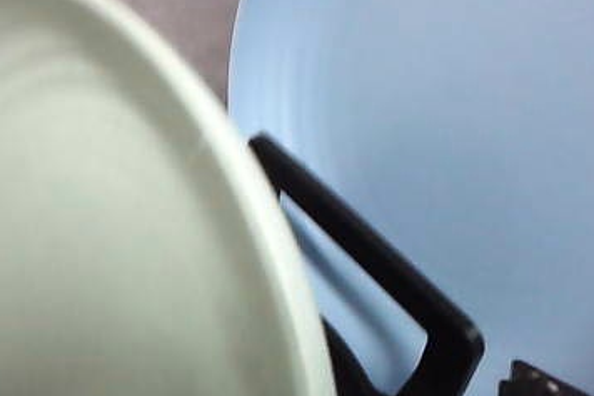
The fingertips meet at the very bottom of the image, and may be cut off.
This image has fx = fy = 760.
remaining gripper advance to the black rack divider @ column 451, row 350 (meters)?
0.08 m along the approach axis.
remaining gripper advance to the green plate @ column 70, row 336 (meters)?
0.06 m along the approach axis.
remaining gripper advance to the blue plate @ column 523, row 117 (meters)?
0.12 m along the approach axis.
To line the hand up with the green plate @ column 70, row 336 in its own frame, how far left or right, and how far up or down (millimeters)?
Aligning the claw with the green plate @ column 70, row 336 in the gripper's frame takes 46 mm to the left and 20 mm down.
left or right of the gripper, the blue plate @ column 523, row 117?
Right, no doubt.
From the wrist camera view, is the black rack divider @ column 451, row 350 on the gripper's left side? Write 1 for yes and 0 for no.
0
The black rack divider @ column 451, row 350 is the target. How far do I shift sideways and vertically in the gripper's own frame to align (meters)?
You'd move 0.06 m to the right and 0.04 m down.
